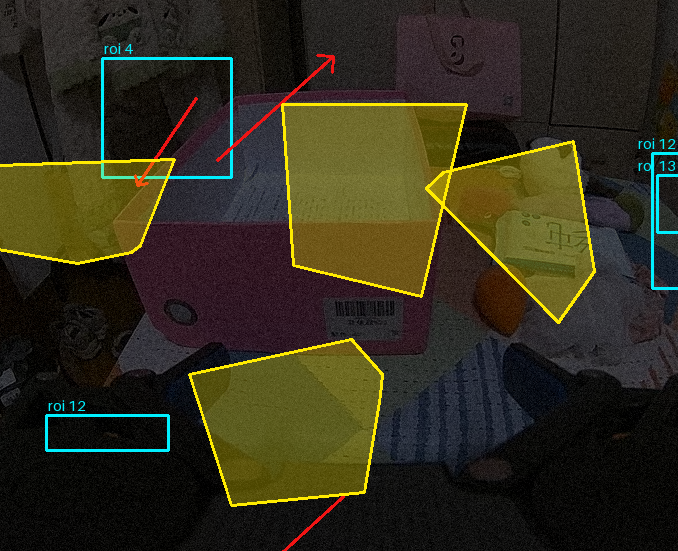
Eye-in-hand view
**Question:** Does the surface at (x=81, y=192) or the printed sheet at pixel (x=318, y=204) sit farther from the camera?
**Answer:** the surface at (x=81, y=192)

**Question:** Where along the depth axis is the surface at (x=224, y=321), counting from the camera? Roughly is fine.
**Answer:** 0.29 m

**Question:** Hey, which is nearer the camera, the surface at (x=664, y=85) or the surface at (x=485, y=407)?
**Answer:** the surface at (x=485, y=407)

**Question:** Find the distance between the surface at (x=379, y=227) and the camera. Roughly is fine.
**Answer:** 0.23 m

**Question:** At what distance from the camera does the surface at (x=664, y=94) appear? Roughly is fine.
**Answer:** 0.78 m

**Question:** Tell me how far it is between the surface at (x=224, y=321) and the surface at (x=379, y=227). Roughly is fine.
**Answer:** 0.13 m

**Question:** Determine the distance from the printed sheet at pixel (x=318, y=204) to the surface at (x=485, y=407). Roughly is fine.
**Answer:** 0.29 m

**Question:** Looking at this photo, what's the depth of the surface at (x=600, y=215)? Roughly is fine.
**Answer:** 0.34 m

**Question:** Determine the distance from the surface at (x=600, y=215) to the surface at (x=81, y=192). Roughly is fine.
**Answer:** 1.03 m

